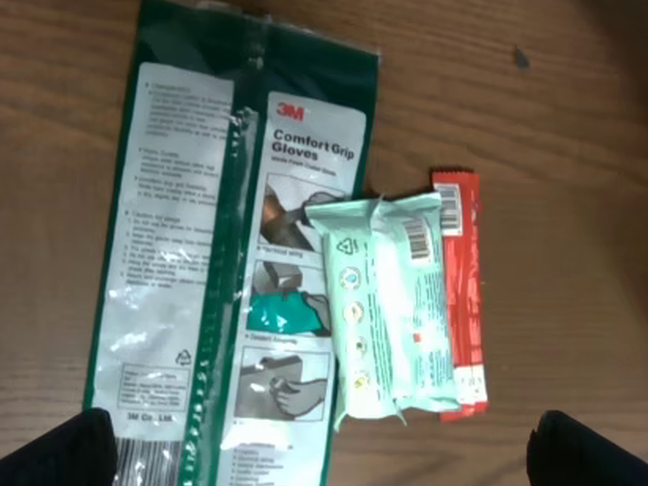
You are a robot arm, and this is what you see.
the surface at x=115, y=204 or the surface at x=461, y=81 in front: surface at x=115, y=204
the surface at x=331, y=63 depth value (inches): 11.9
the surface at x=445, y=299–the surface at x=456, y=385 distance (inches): 2.2
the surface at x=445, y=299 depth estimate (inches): 12.0
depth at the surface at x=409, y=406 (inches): 11.7
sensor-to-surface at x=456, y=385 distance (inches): 12.3
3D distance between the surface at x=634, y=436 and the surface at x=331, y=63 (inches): 13.3
